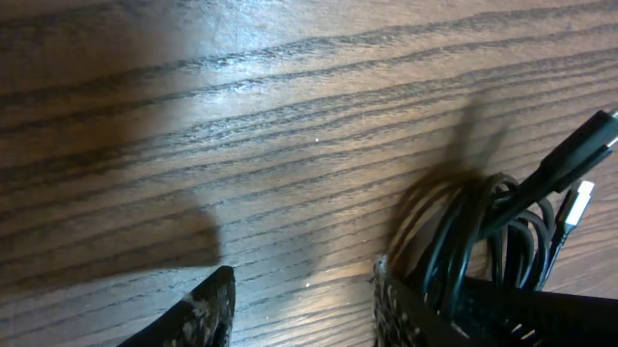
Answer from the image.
Comparing the surface at (46,30) with the surface at (455,263), the object at greater depth is the surface at (455,263).
Of the surface at (107,288) and the surface at (575,174), the shallower in depth is the surface at (107,288).
The camera's distance to the surface at (319,173) is greater than its distance to the surface at (247,64) by 2 centimetres.
